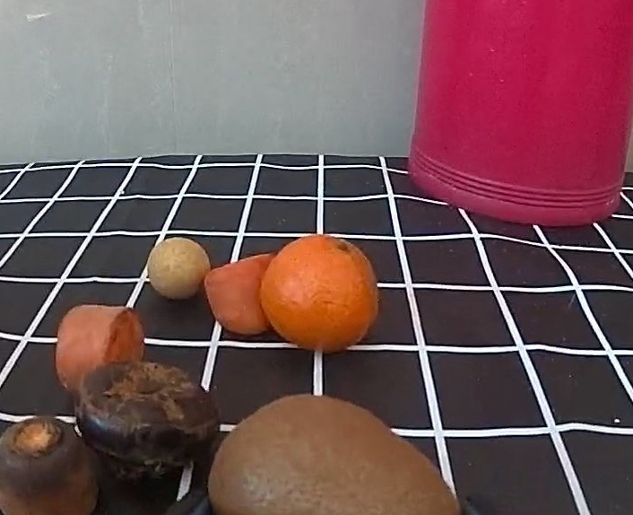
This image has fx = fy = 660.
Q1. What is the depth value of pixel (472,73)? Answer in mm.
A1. 348 mm

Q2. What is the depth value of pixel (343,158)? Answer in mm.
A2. 437 mm

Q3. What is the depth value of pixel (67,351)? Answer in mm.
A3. 205 mm

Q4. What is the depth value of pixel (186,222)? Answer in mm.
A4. 347 mm

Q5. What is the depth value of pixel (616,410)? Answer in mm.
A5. 218 mm

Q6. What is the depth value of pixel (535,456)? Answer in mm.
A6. 198 mm

